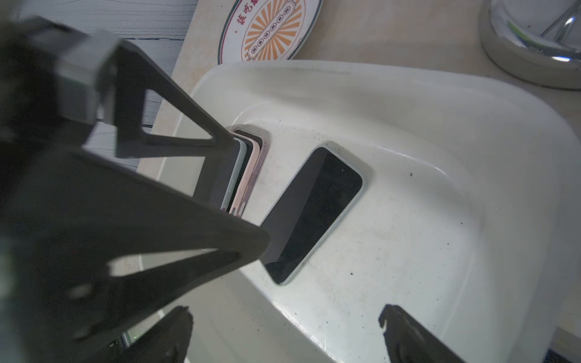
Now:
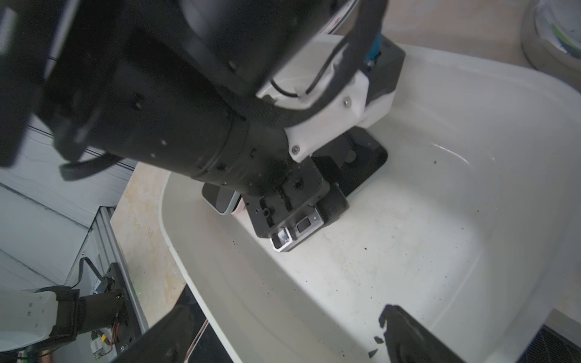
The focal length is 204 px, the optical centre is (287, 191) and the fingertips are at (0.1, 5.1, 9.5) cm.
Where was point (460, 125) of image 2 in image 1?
[431, 135]
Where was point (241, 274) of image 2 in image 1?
[229, 312]
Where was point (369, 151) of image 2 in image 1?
[345, 176]
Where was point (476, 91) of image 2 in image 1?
[437, 103]
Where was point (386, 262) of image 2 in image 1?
[374, 286]
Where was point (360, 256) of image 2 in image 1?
[347, 282]
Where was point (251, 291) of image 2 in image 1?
[240, 331]
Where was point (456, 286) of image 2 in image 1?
[449, 308]
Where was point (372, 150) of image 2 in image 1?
[347, 175]
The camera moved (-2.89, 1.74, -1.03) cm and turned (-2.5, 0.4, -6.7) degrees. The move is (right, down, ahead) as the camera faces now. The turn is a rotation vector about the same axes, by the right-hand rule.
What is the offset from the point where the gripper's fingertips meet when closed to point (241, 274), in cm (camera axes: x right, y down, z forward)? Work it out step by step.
Match in image 1: (229, 312)
Lens distortion: small
Without the rotation = (229, 312) rotated by (2.5, -0.4, 6.7) degrees = (216, 293)
Shift in x = 216 - 241 = -25 px
Pixels from centre = 216 - 287 = -71 px
Depth = (focal length × move right - pixels from centre × move ahead) / shift = (204 × (-2.89) - (-71) × (-1.03)) / (-25) = (-589.56 - 73.13) / (-25) = -662.69 / (-25) = 26.5 cm
Right of the camera ≈ -5.9 cm
Down from the camera ≈ 9.9 cm
Offset = (right, down, depth) - fingertips = (-5.9, 9.9, 26.5) - (0.1, 5.1, 9.5) = (-6.0, 4.8, 17.0) cm
Would the fingertips close on that exact spot? no
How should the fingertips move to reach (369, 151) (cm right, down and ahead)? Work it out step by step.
Match in image 1: (345, 176)
Lens distortion: small
Without the rotation = (345, 176) rotated by (2.5, -0.4, 6.7) degrees = (346, 174)
Shift in x = 346 - 369 = -23 px
Pixels from centre = 346 - 287 = 59 px
Depth = (focal length × move right - pixels from centre × move ahead) / shift = (204 × (-2.89) - 59 × (-1.03)) / (-23) = (-589.56 - (-60.77)) / (-23) = -528.79 / (-23) = 23.0 cm
Right of the camera ≈ 9.3 cm
Down from the camera ≈ -4.3 cm
Offset = (right, down, depth) - fingertips = (9.3, -4.3, 23.0) - (0.1, 5.1, 9.5) = (9.2, -9.4, 13.5) cm
Would the fingertips close on that exact spot? no
